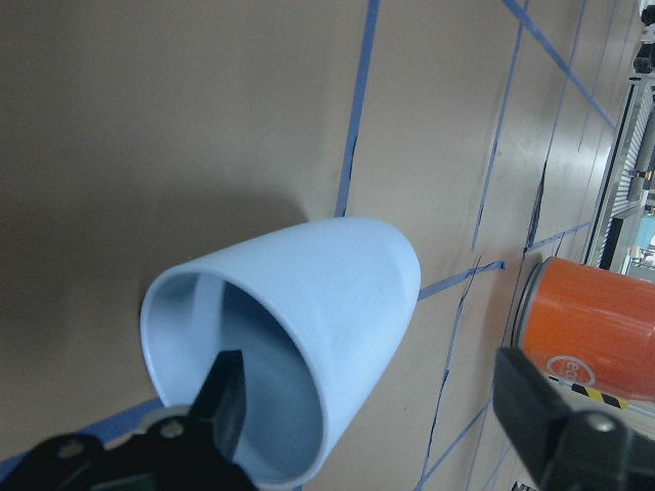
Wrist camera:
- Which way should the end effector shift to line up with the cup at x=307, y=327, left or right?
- left
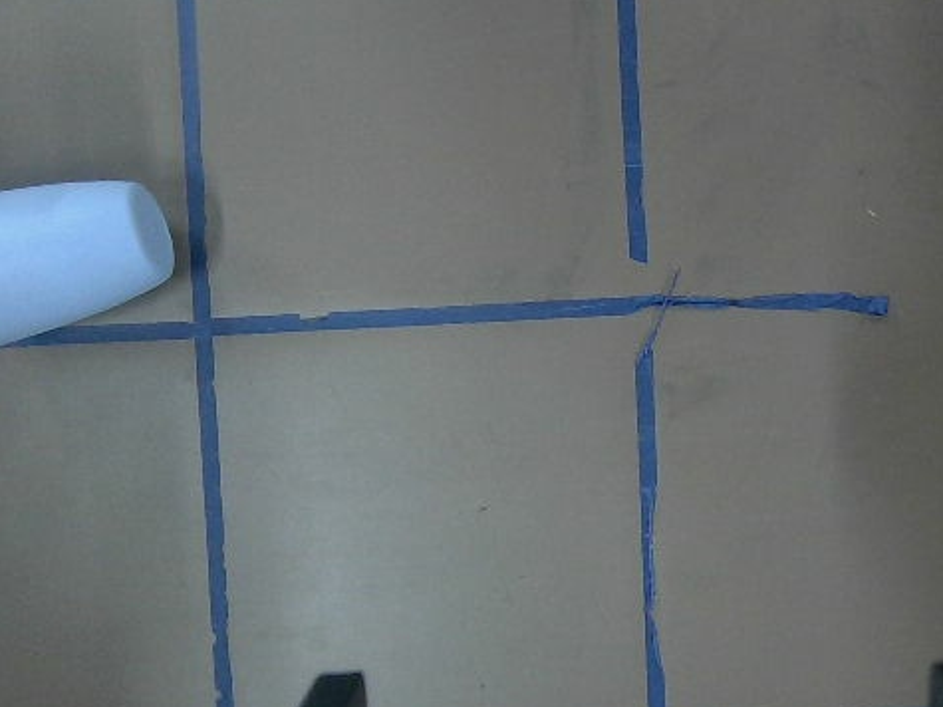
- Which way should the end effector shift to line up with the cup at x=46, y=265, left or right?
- left
